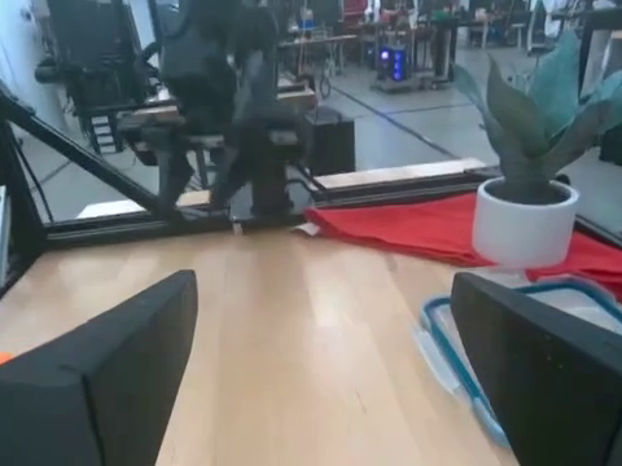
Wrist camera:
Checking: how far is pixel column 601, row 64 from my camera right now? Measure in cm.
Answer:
Looking through the camera, pixel column 601, row 64 is about 352.7 centimetres away.
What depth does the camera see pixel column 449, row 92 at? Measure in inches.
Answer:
The camera sees pixel column 449, row 92 at a depth of 184.4 inches.
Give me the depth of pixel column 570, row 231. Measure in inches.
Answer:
Relative to the camera, pixel column 570, row 231 sits at a depth of 18.3 inches.
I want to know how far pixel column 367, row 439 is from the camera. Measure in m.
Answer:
The range from the camera to pixel column 367, row 439 is 0.296 metres.
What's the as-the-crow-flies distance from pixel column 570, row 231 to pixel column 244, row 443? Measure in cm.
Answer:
The straight-line distance between pixel column 570, row 231 and pixel column 244, row 443 is 39.5 centimetres.
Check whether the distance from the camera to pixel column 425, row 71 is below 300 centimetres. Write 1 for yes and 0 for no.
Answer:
0
